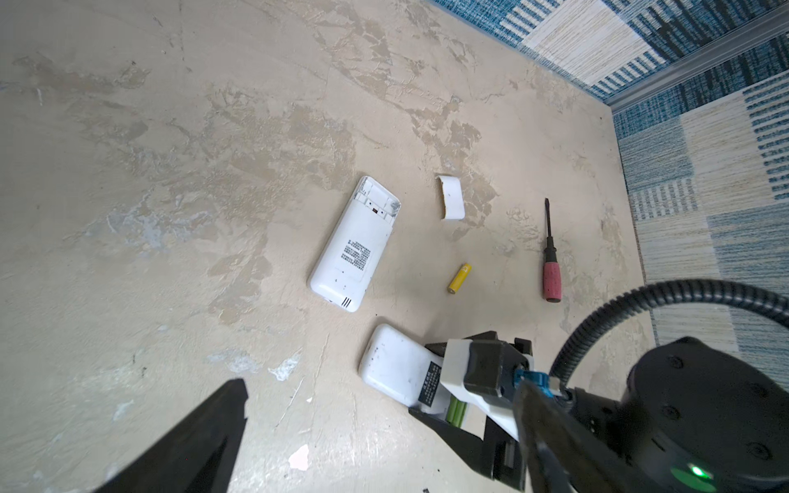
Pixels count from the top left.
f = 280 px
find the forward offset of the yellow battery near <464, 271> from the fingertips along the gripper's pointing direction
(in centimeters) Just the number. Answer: 22.6
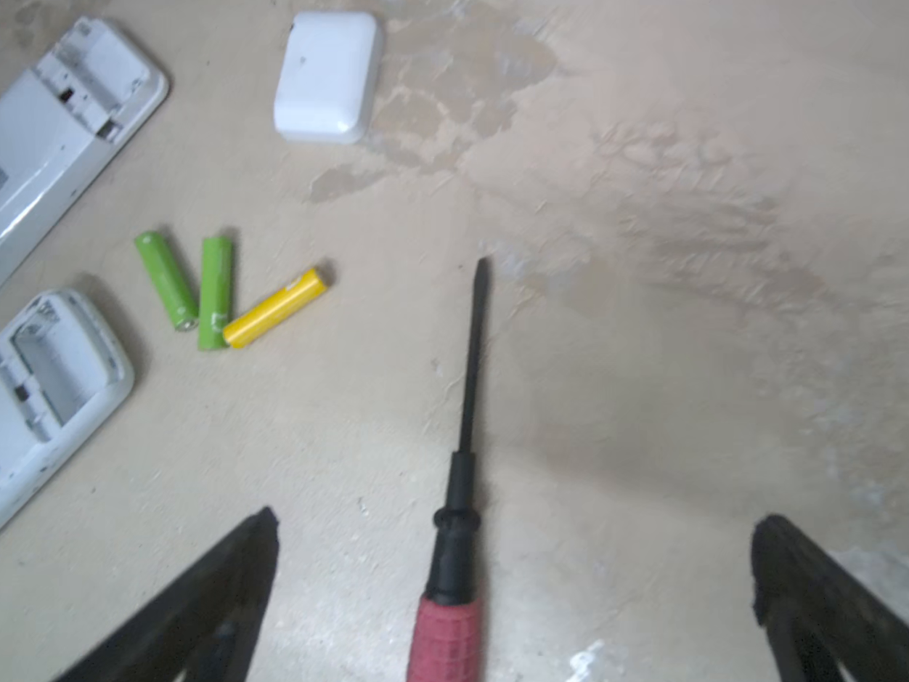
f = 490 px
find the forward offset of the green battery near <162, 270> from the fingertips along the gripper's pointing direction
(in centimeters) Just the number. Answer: 12.0
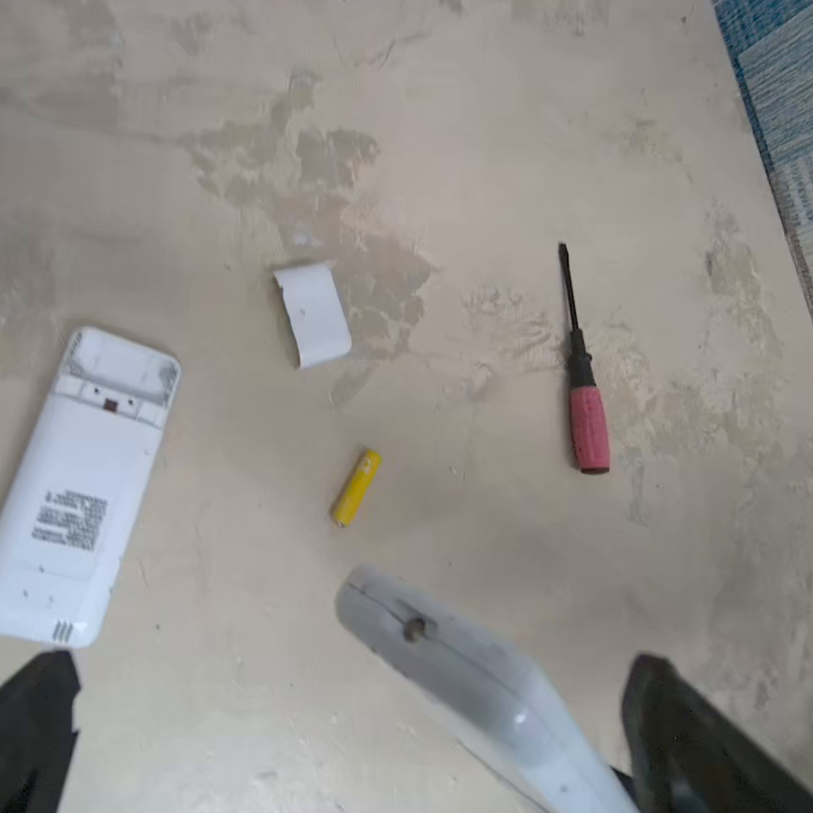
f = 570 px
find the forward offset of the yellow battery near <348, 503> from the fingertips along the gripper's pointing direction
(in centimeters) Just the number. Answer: 18.5
